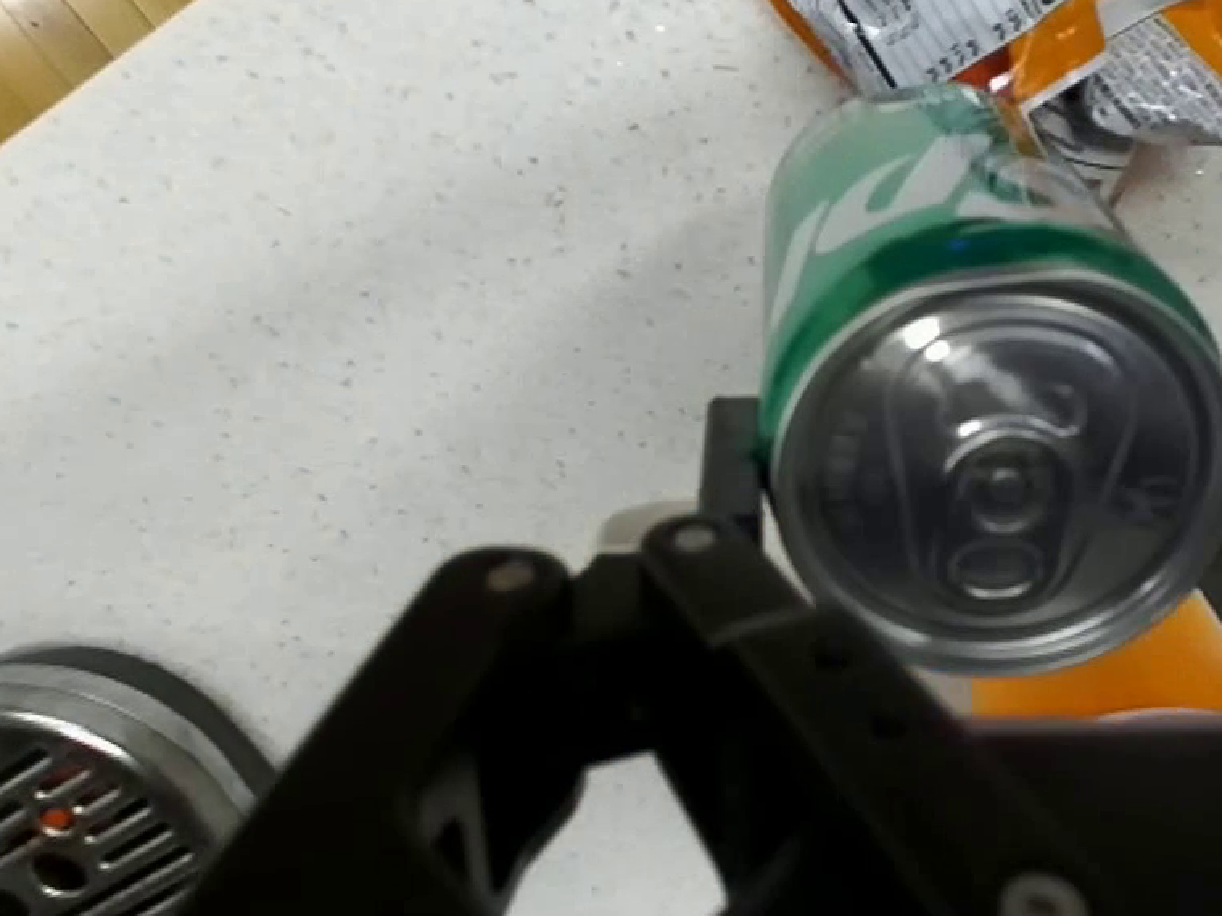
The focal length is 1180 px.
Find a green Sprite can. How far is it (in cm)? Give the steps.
Pixel: (1000, 416)
Opposite edges: (762, 420), (1209, 337)
Size in the image = √((1209 − 762)² + (420 − 337)²) = 455 px
Actual size ≈ 5.1 cm
Distance = focal length × actual size ÷ size in the image = 1180 × 5.1 ÷ 455 = 13.2 cm
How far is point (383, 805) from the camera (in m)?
0.087
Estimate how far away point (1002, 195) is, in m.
0.145
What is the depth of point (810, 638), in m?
0.100
